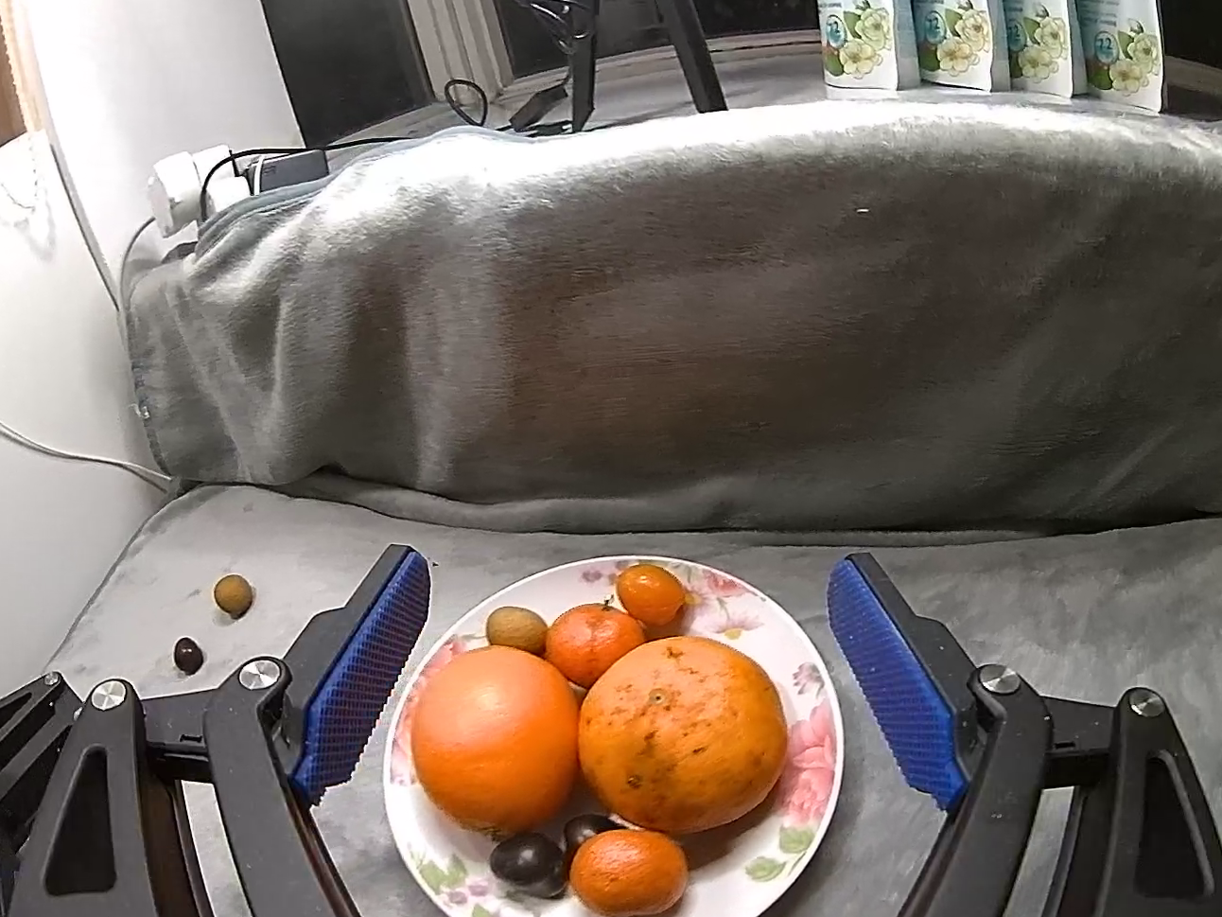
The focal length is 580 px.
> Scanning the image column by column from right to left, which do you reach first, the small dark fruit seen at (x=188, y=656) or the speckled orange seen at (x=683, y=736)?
The speckled orange.
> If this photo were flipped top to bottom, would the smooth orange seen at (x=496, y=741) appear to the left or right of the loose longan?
Right.
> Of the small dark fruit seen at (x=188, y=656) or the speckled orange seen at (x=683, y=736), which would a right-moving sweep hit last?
The speckled orange.
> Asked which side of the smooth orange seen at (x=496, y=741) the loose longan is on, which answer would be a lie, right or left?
Right.
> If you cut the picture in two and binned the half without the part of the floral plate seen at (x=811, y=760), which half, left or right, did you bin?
Left.
